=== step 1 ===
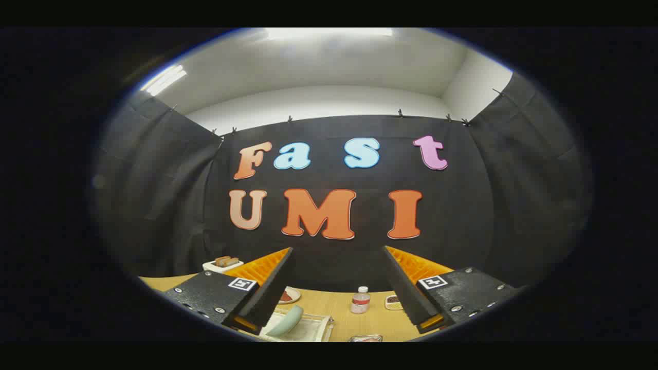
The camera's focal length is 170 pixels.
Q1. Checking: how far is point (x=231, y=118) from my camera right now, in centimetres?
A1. 124.7

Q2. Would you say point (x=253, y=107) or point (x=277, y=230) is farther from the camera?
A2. point (x=253, y=107)

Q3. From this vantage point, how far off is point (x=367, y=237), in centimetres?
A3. 61.6

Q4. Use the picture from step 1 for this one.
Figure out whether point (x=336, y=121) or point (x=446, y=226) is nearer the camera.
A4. point (x=446, y=226)

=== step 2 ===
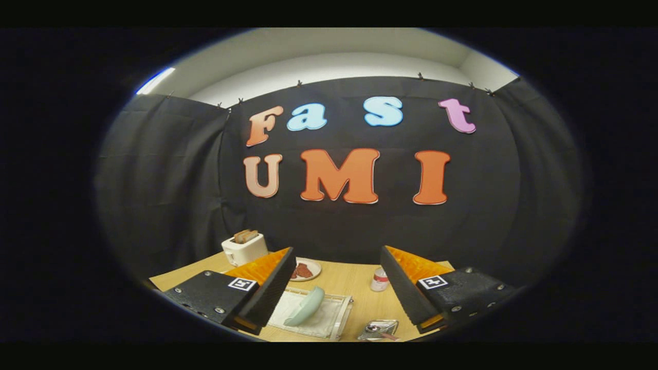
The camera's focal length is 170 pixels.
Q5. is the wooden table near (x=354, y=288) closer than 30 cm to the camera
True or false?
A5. False.

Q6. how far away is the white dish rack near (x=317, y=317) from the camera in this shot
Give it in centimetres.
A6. 40.4

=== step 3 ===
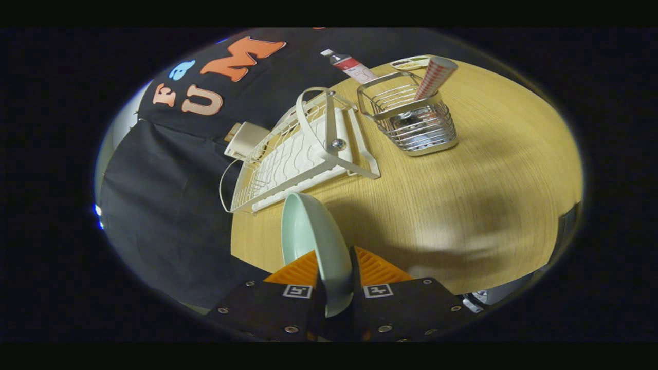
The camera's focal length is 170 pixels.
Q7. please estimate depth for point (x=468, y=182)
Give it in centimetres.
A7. 15.0

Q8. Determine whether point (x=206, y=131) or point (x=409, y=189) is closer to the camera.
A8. point (x=409, y=189)

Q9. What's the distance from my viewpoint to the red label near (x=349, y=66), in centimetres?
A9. 31.8

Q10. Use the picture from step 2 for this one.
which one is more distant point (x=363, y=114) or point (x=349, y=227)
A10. point (x=349, y=227)

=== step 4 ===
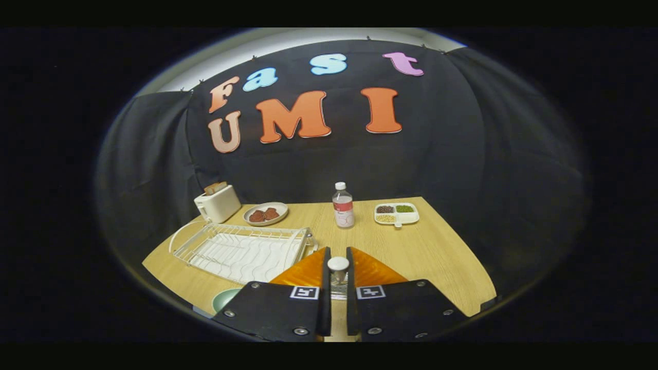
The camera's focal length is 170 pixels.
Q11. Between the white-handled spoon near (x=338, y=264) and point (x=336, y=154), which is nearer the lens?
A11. white-handled spoon near (x=338, y=264)

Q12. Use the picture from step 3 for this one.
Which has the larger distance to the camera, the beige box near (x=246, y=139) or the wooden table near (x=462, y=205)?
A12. beige box

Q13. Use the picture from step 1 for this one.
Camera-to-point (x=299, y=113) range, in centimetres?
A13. 122.7

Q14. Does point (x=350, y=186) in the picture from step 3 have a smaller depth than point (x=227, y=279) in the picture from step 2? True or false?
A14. False.

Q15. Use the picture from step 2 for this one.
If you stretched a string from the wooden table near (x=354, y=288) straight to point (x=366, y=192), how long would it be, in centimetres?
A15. 38.2

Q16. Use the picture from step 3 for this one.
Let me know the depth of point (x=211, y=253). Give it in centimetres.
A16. 77.2

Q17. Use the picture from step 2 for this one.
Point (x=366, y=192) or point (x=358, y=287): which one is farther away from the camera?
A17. point (x=366, y=192)

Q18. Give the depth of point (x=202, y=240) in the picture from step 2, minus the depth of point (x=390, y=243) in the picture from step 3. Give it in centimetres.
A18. 53.8

